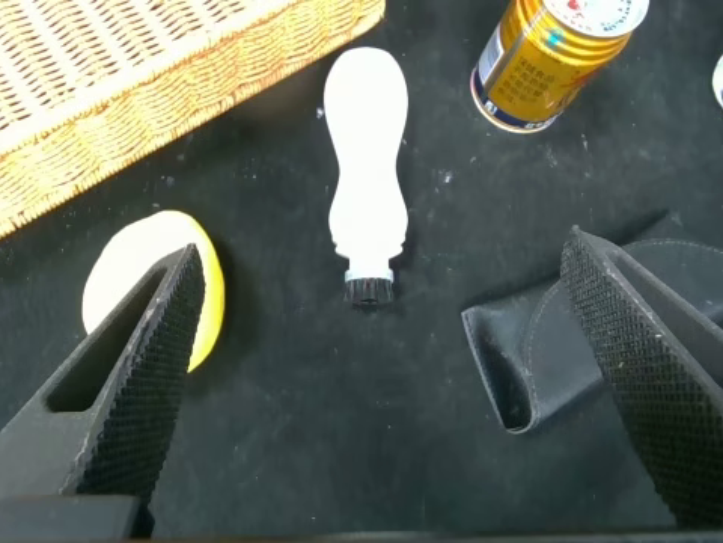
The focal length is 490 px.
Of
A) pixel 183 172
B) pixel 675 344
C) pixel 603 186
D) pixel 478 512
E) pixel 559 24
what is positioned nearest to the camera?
pixel 675 344

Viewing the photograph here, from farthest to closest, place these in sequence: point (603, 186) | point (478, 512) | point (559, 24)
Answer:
point (603, 186)
point (478, 512)
point (559, 24)

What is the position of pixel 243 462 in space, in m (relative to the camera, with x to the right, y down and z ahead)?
(-0.063, 0.101, 0.255)

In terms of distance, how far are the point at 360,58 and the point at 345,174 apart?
0.242 feet

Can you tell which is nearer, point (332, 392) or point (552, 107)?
point (332, 392)

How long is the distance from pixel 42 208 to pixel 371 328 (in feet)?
0.655

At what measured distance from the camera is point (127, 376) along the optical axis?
7.5 centimetres

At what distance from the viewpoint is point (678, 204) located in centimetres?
32.9

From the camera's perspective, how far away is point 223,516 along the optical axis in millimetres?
248

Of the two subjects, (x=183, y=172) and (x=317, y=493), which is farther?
(x=183, y=172)

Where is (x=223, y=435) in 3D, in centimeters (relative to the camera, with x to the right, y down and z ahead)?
(-7.4, 8.7, 25.8)

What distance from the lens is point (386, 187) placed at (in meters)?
0.275

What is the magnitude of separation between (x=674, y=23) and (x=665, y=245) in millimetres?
195

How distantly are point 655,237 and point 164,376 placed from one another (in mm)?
326

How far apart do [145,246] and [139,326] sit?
16.4 cm

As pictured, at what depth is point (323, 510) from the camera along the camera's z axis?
25.5cm

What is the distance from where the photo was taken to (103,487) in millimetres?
67

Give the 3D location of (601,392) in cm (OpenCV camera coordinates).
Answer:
(14.2, 7.2, 29.2)

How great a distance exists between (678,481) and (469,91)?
0.963 ft

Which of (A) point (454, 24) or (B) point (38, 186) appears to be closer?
(B) point (38, 186)

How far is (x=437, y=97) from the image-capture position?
12.83 inches

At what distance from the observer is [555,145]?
1.077 ft

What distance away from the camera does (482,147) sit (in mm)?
321
